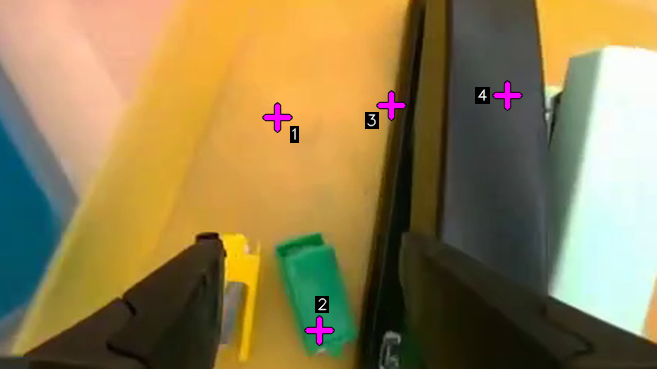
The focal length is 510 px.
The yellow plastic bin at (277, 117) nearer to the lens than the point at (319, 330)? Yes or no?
no
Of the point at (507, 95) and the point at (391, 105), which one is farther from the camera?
the point at (391, 105)
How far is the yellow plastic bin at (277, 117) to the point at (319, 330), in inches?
3.3 inches
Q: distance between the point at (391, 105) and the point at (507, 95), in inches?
2.3 inches
